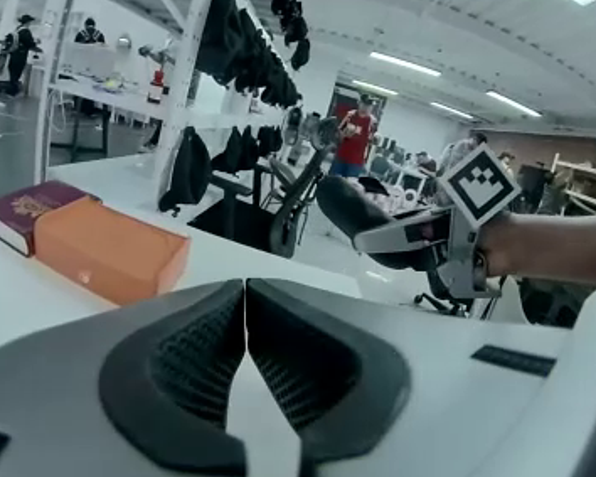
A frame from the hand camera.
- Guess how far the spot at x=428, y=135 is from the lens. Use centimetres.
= 429.7
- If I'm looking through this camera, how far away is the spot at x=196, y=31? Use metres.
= 0.442
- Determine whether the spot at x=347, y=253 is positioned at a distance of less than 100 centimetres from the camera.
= no
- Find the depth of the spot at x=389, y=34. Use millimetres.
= 3156
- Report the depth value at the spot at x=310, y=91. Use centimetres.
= 382.2
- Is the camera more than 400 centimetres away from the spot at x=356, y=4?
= no
